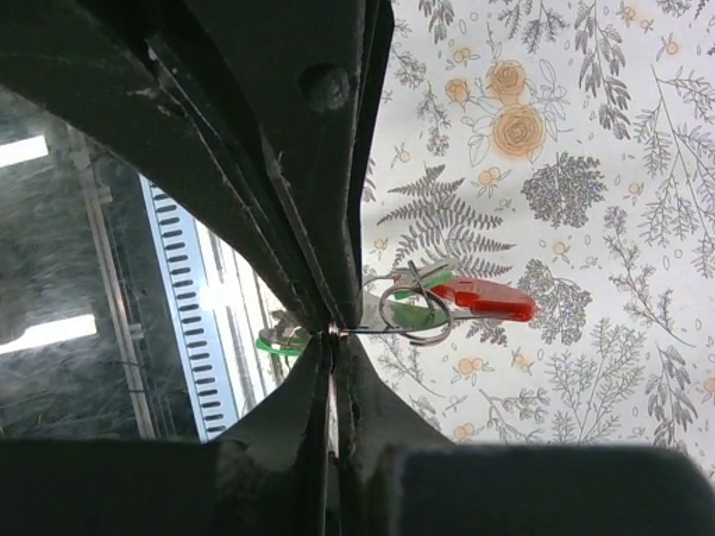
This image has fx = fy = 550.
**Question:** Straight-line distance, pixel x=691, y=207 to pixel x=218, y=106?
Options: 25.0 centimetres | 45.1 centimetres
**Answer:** 45.1 centimetres

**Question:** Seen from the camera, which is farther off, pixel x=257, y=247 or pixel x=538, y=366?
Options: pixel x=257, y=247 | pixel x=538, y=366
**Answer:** pixel x=538, y=366

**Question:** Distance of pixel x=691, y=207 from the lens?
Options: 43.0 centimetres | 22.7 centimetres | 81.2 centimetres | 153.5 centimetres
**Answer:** 43.0 centimetres

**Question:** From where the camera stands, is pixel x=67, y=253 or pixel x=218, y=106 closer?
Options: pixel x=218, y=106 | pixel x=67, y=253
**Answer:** pixel x=218, y=106

